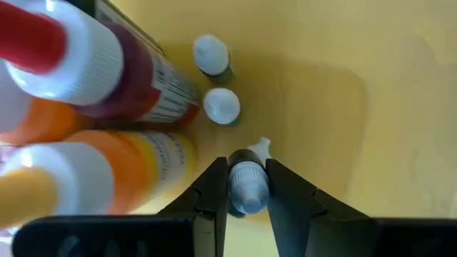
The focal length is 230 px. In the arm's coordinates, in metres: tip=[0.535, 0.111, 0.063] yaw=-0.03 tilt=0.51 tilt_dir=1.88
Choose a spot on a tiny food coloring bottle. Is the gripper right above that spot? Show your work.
Tiny food coloring bottle: at (248, 183)
Where the gripper would land: (251, 171)
Gap right in the picture ≈ 0.001 m
Gap up in the picture ≈ -0.003 m
Picture right, in the arm's axes = (cos(yaw), sin(yaw)) = (cos(-0.03), sin(-0.03)) = (1.000, -0.030)
Picture up, in the arm's axes = (-sin(yaw), cos(yaw)) = (0.030, 1.000)
Move = gap right × picture right + gap up × picture up = 0.001 × (1.000, -0.030) + (-0.003) × (0.030, 1.000) = (0.001, -0.003) m
Goal = tip + move = (0.535, 0.111) + (0.001, -0.003) = (0.536, 0.108) m
Length of the move = √(0.001² + (-0.003)²) = 0.003 m
Lined up (within 0.02 m)? 0.003 < 0.02, so yes
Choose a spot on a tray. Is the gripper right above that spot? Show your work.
Tray: at (313, 93)
Where the gripper would land: (251, 171)
Gap right in the picture ≈ 0.036 m
Gap up in the picture ≈ 0.047 m
Picture right, in the arm's axes = (cos(yaw), sin(yaw)) = (cos(-0.03), sin(-0.03)) = (1.000, -0.030)
Picture up, in the arm's axes = (-sin(yaw), cos(yaw)) = (0.030, 1.000)
Move = gap right × picture right + gap up × picture up = 0.036 × (1.000, -0.030) + 0.047 × (0.030, 1.000) = (0.037, 0.046) m
Goal = tip + move = (0.535, 0.111) + (0.037, 0.046) = (0.572, 0.157) m
Length of the move = √(0.037² + 0.046²) = 0.059 m
Lined up (within 0.02 m)? 0.059 ≥ 0.02, so no
